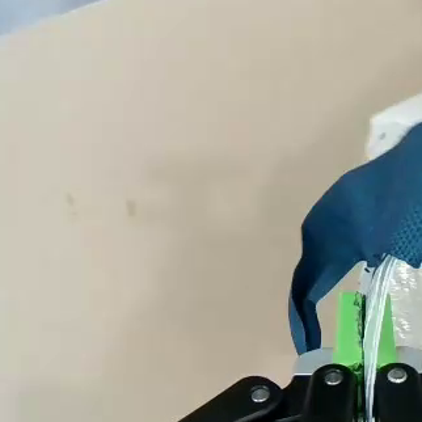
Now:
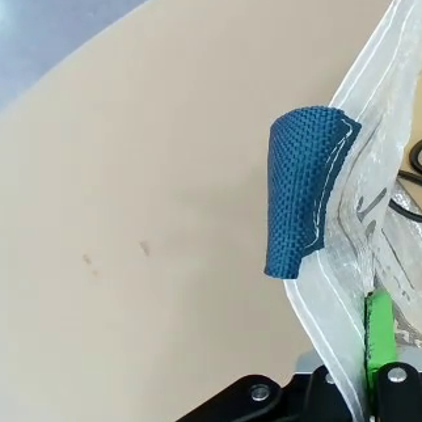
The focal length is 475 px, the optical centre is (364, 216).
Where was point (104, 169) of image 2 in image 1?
[113, 117]
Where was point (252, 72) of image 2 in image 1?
[287, 77]
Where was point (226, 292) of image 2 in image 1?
[190, 278]
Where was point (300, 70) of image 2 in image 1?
[334, 92]
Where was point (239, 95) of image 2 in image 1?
[268, 94]
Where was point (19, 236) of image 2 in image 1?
[7, 150]
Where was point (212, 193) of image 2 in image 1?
[210, 179]
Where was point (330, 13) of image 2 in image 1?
[380, 49]
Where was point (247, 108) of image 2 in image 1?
[271, 109]
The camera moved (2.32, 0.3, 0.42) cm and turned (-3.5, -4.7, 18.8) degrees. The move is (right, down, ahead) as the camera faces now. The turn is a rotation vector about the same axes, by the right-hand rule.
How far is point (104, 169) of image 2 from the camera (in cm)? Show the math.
In image 1: (113, 117)
Lens distortion: too large to triangulate
Depth by eye ≈ 37.0 cm
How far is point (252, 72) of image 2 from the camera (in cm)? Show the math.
In image 1: (287, 77)
Lens distortion: too large to triangulate
Depth by eye ≈ 38.7 cm
